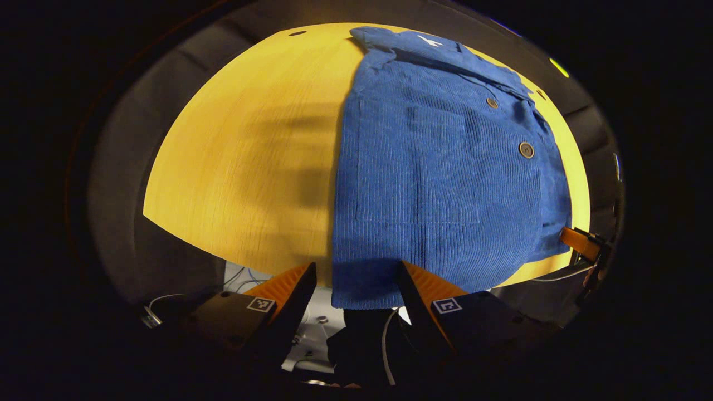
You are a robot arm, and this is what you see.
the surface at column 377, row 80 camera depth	17.0 cm
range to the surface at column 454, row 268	13.3 cm
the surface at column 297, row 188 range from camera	16.0 cm
